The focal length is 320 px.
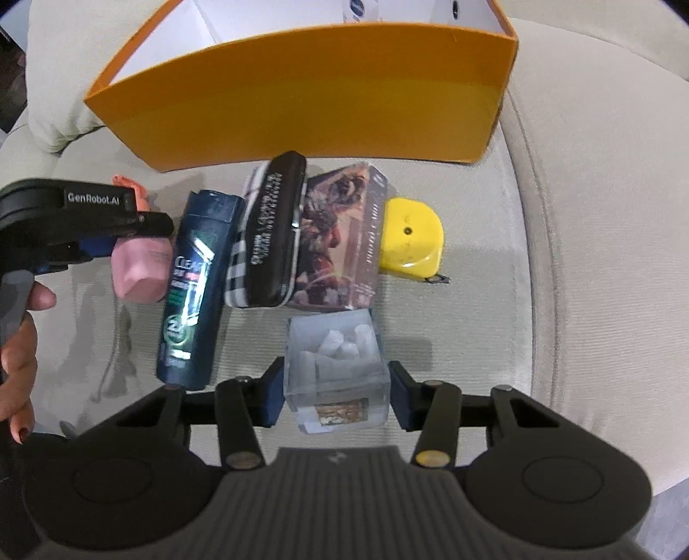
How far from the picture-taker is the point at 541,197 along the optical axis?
7.43 inches

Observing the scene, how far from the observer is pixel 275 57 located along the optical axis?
14.3 cm

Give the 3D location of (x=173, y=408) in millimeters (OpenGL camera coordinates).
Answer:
(-44, -31, -70)

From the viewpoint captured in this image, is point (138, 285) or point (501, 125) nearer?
point (138, 285)

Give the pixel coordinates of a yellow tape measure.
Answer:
(409, 241)

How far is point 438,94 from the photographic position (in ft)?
0.522

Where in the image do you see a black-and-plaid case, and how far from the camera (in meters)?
(269, 237), 0.168 meters

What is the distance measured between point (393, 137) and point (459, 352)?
0.147 meters

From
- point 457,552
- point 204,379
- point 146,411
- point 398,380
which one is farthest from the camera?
point 204,379

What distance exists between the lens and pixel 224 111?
18.4cm

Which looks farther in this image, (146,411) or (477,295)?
(477,295)

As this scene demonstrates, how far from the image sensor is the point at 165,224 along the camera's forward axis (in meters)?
0.188

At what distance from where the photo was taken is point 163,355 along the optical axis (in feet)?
0.557

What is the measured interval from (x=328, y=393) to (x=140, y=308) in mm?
191

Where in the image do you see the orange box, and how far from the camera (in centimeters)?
[310, 95], 17.2 centimeters

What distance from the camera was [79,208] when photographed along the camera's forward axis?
10.5cm

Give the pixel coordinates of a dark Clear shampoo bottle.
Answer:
[194, 293]

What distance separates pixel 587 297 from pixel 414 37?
0.604 ft

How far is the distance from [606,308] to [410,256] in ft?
0.455

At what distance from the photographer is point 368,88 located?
0.162m

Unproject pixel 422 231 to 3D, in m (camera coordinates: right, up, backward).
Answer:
(0.044, 0.034, -0.181)

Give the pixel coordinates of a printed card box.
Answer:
(340, 246)
